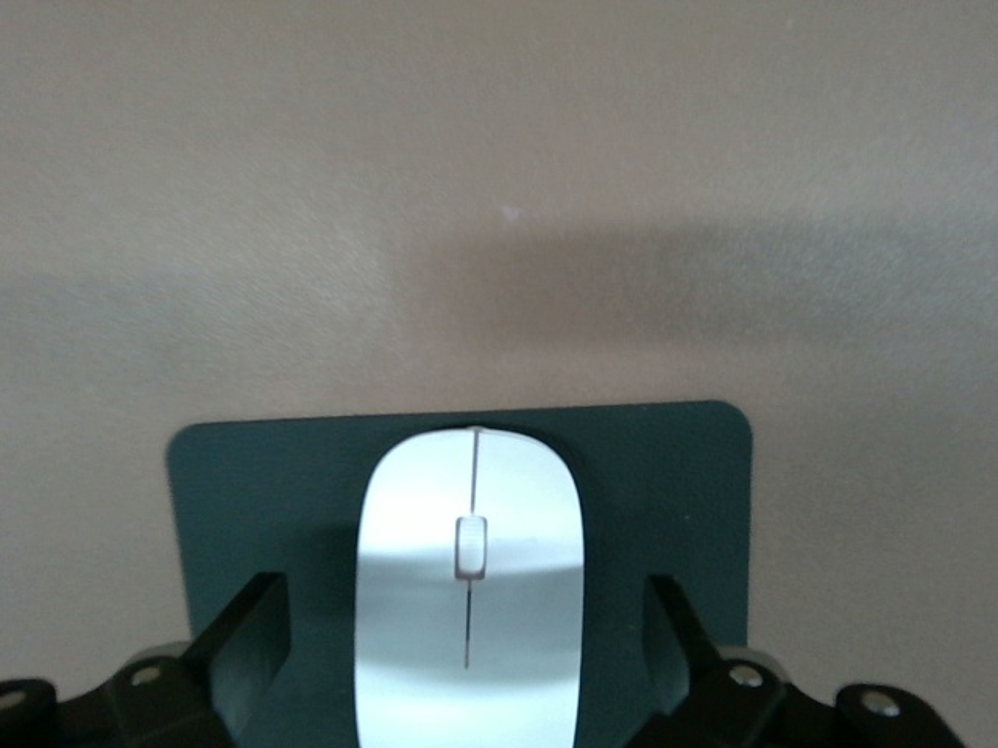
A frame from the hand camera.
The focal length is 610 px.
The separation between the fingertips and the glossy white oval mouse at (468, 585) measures 0.8 in.
